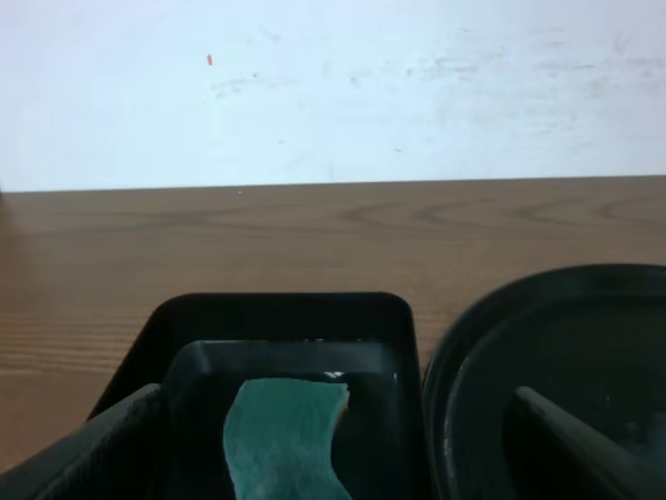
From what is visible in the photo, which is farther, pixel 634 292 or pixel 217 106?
pixel 217 106

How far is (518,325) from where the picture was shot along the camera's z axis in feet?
1.14

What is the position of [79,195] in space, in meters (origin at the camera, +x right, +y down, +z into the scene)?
(-0.361, -0.078, 0.641)

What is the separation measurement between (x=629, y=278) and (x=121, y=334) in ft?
1.40

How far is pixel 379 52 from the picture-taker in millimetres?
516

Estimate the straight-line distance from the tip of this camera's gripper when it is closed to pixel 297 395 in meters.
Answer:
0.18

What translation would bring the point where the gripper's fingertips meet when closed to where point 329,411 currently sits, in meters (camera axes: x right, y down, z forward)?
(-0.002, 0.060, 0.166)

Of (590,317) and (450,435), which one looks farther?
(590,317)

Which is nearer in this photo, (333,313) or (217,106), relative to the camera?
(333,313)

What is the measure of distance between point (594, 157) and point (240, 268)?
1.522ft

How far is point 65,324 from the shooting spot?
1.281 feet

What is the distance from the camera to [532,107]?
1.777 ft

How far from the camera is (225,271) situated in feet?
1.47

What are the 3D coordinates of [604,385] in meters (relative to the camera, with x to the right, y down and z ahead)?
(0.178, 0.089, 0.293)

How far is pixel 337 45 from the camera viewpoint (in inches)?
20.26

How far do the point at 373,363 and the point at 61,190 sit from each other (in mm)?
561

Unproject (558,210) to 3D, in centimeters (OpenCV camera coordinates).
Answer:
(25.7, -4.5, 51.1)

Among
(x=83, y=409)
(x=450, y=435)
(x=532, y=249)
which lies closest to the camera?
(x=450, y=435)

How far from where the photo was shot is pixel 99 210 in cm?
59.0

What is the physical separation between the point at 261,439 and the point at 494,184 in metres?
0.46

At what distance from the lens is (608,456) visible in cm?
6.4

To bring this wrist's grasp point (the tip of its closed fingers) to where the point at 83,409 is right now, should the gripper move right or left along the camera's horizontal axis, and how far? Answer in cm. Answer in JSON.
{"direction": "left", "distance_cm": 17.1}

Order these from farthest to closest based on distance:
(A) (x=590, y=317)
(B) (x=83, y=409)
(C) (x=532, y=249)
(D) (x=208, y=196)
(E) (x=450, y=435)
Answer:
(D) (x=208, y=196) > (C) (x=532, y=249) > (A) (x=590, y=317) > (B) (x=83, y=409) > (E) (x=450, y=435)

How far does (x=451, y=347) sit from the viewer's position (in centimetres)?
31.7

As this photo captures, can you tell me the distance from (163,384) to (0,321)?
196 mm

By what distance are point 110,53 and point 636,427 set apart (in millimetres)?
629

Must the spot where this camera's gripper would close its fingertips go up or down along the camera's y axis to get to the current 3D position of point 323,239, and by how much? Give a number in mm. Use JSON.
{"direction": "up", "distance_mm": 45}
